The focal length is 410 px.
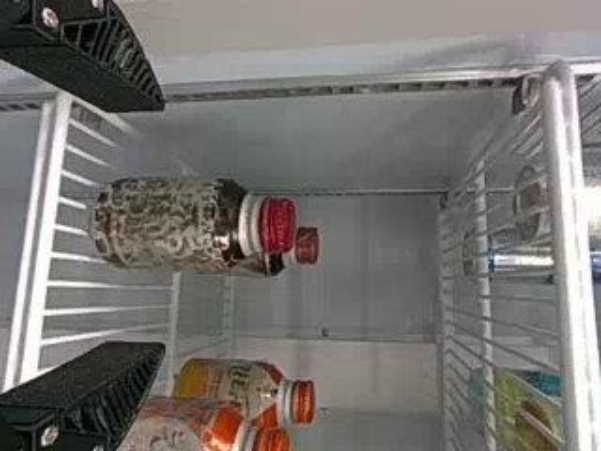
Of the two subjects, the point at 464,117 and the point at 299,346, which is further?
the point at 299,346

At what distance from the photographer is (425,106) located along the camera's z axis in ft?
0.909

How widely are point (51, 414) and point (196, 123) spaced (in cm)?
24.5

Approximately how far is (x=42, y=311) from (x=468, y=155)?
13.84 inches

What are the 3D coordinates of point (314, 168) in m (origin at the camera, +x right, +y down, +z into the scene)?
(0.015, -0.061, 0.432)

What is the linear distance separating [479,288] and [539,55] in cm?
19.2

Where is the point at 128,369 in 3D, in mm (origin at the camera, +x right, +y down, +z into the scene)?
(-59, 50, 143)

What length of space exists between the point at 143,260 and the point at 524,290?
452mm

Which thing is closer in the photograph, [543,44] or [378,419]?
[543,44]

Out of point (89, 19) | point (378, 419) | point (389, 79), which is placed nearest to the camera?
point (89, 19)

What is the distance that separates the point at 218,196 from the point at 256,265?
0.459ft

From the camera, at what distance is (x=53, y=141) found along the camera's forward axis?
0.237m

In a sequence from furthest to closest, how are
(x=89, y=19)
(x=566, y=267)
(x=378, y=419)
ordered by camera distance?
(x=378, y=419)
(x=566, y=267)
(x=89, y=19)

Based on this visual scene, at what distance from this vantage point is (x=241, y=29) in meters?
0.209

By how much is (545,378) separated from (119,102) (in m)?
0.385

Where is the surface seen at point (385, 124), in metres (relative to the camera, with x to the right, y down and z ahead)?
(0.066, -0.078, 0.312)

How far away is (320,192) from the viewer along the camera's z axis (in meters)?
0.532

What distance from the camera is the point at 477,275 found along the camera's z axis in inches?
13.40

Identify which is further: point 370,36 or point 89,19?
point 370,36

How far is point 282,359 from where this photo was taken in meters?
0.530

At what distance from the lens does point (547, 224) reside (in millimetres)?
218

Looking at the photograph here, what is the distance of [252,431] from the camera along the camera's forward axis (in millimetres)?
262

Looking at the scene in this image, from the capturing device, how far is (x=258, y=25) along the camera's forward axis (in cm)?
20.5
